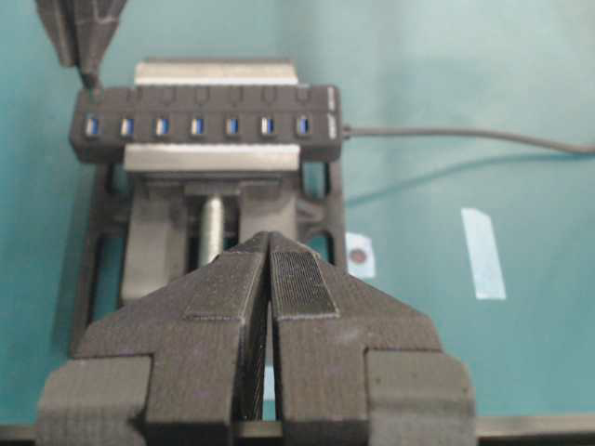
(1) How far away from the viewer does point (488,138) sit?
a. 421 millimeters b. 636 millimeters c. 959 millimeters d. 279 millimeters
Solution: a
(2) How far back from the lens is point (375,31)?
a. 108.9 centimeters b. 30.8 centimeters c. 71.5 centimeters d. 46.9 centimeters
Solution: d
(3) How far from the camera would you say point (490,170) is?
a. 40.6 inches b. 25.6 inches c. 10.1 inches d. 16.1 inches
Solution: d
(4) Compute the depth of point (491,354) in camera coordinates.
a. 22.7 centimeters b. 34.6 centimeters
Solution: b
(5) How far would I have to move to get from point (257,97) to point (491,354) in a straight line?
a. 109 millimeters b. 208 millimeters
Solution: b
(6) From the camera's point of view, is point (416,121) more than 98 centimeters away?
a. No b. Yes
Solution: a
